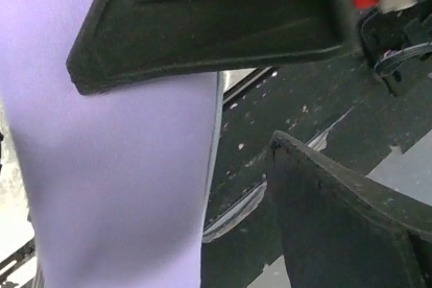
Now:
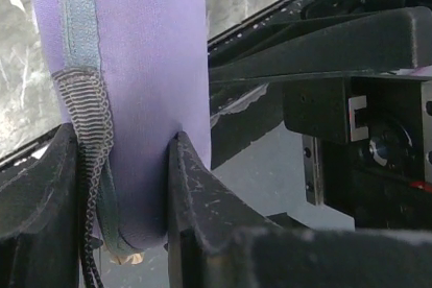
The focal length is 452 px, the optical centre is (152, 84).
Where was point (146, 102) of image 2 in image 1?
moved
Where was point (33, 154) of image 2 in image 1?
[10, 278]
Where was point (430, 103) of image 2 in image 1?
moved
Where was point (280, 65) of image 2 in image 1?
moved
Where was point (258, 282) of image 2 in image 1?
on the gripper
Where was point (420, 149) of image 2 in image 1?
moved
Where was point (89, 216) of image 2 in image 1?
on the gripper
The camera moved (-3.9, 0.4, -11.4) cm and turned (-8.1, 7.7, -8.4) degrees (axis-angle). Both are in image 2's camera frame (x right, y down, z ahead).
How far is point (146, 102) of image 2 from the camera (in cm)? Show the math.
Same point in image 1: it moved, so can't triangulate
Depth ~ 12.4 cm
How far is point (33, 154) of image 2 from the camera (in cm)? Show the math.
Same point in image 1: (10, 278)
Lens distortion: small
Without the rotation = (10, 278) rotated by (8.1, -7.7, 8.4) degrees = (-75, 188)
Shift in x = -75 - 33 = -108 px
Pixels from centre = -75 - 152 = -227 px
Depth = (focal length * move right - pixels from centre * move ahead) / shift = (452 * (-3.9) - (-227) * (-11.4)) / (-108) = (-1762.8 - 2587.8) / (-108) = -4350.6 / (-108) = 40.3 cm
